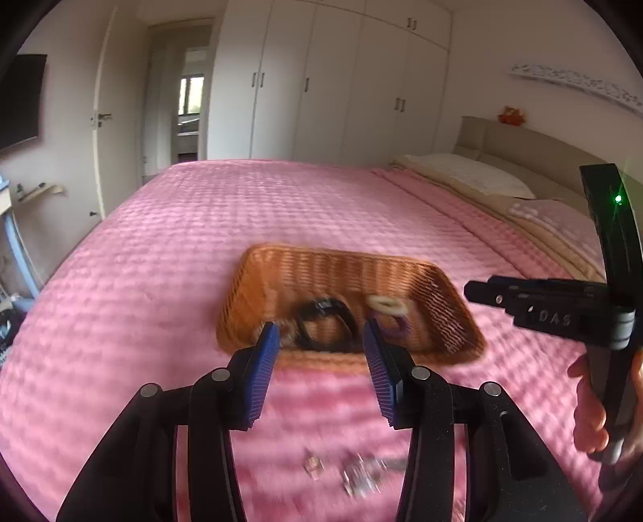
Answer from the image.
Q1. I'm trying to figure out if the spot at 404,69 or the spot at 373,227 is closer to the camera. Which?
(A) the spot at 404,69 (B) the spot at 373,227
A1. B

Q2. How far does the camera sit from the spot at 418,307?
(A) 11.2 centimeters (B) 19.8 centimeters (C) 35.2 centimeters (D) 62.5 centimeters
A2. C

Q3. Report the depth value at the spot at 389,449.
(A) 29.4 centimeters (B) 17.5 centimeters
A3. B

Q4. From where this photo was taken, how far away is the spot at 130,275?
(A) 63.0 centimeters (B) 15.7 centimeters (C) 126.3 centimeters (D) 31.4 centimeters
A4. D

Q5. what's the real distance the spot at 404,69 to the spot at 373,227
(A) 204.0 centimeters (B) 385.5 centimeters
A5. A

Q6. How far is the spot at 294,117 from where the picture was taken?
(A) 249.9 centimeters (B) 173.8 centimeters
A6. B

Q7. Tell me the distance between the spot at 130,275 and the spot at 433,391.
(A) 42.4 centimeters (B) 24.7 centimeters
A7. A

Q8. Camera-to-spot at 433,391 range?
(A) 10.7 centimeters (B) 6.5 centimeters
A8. B

